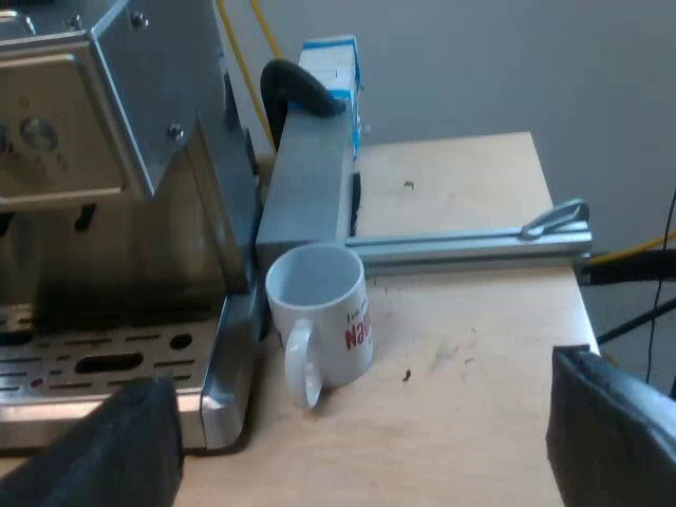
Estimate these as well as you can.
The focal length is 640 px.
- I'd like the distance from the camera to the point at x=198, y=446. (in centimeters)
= 50.4
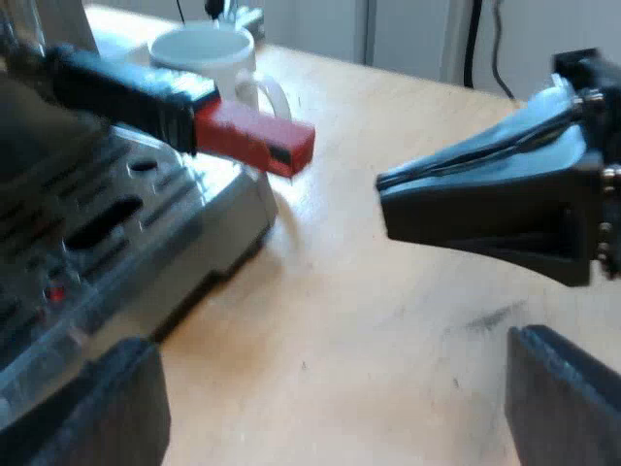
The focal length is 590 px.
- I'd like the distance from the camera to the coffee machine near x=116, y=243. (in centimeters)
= 33.2
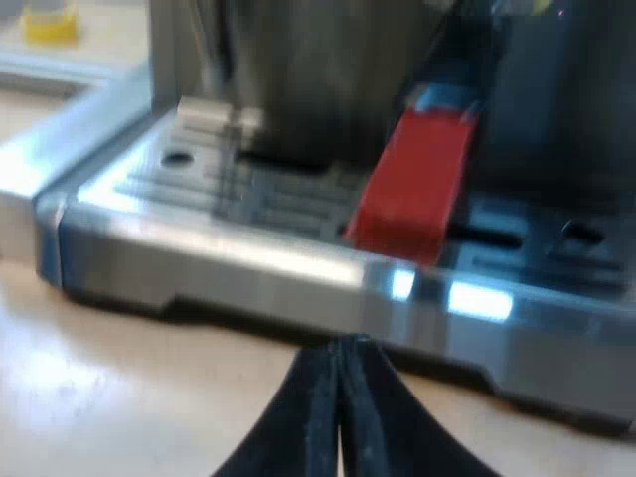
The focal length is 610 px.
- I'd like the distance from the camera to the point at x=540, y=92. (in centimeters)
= 33.0
